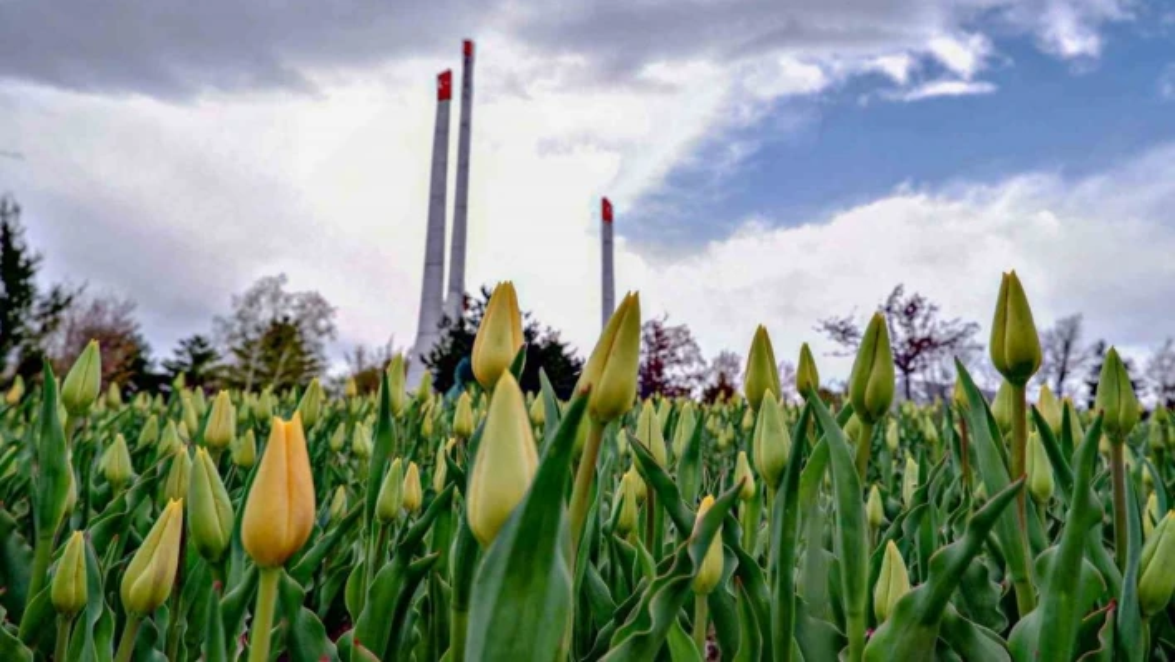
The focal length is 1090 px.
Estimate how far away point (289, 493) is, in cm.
42.7
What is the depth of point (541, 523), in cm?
36.8
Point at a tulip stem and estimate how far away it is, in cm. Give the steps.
Location: (1119, 501)
Endpoints: (1116, 440), (1121, 569)
Apparent span = √((1121 − 1116)² + (569 − 440)²) = 129 px
True span ≈ 7.6 cm
Distance = focal length × true span ÷ apparent span = 1090 × 7.6 ÷ 129 = 64.2 cm
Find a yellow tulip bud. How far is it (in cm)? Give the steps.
Location: (502, 463)
Endpoints: (485, 546), (513, 377)
Apparent span = √((513 − 485)² + (546 − 377)²) = 171 px
True span ≈ 6.2 cm
Distance = focal length × true span ÷ apparent span = 1090 × 6.2 ÷ 171 = 39.5 cm
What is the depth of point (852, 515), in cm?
50.7
